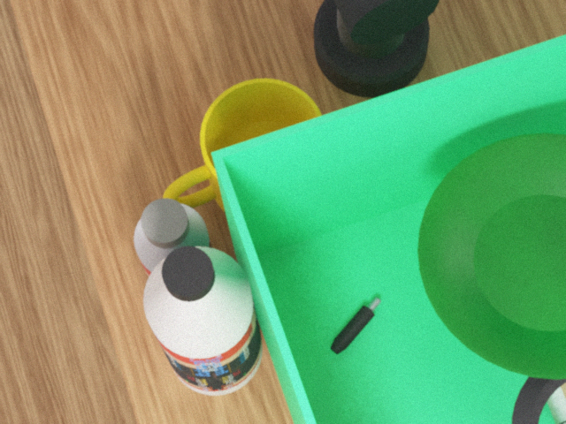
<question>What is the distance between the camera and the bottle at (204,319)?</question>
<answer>The camera is 87.1 centimetres from the bottle at (204,319).</answer>
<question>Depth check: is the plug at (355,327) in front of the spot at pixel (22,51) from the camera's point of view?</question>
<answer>Yes</answer>
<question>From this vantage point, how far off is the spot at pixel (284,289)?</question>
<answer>I'd say 104.6 centimetres.</answer>
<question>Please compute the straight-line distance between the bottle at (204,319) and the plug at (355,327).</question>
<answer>My estimate is 18.2 centimetres.</answer>
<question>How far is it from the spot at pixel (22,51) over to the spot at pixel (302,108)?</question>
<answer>About 87.1 centimetres, straight-line.</answer>
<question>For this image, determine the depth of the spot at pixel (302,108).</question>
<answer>It's 103.5 centimetres away.</answer>
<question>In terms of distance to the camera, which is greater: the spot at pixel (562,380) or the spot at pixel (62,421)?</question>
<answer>It would be the spot at pixel (62,421).</answer>
